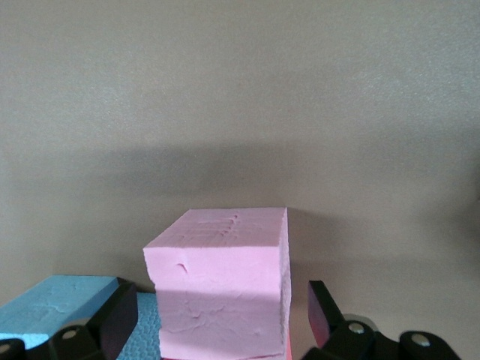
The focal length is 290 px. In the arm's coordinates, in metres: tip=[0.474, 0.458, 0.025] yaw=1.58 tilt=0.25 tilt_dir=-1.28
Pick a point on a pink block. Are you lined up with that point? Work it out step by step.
Pink block: pixel (219, 264)
Where the gripper would land: (222, 286)
Offset right in the image ~ 0.009 m
Offset up in the image ~ 0.031 m
Image right, in the arm's axes = (cos(yaw), sin(yaw)) = (cos(1.58), sin(1.58)) = (-0.009, 1.000)
Image up, in the arm's axes = (-sin(yaw), cos(yaw)) = (-1.000, -0.009)
Move = offset right * image right + offset up * image up = 0.009 * (-0.009, 1.000) + 0.031 * (-1.000, -0.009) = (-0.031, 0.009) m
New position = tip + move = (0.474, 0.458) + (-0.031, 0.009) = (0.443, 0.467) m
Distance to move = sqrt((-0.031)**2 + 0.009**2) = 0.032 m
Lined up (within 0.02 m)? 0.032 >= 0.02, so no
